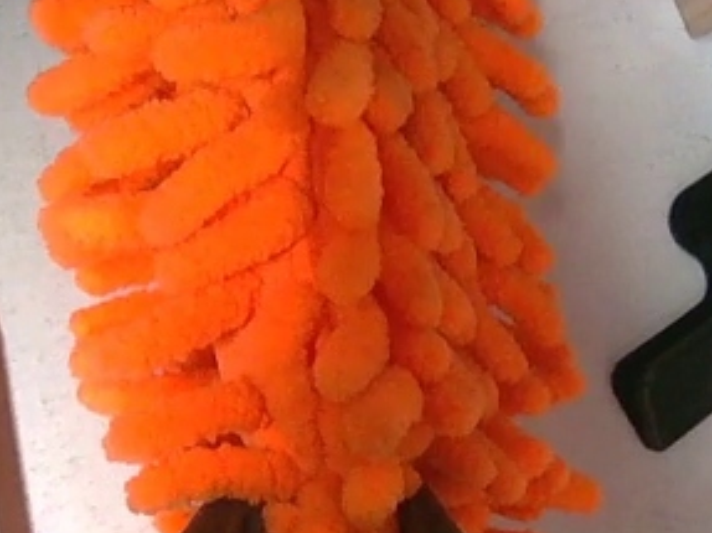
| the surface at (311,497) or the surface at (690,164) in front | the surface at (311,497) |
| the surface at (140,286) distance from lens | 0.130 meters |
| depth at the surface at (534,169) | 0.153 meters |
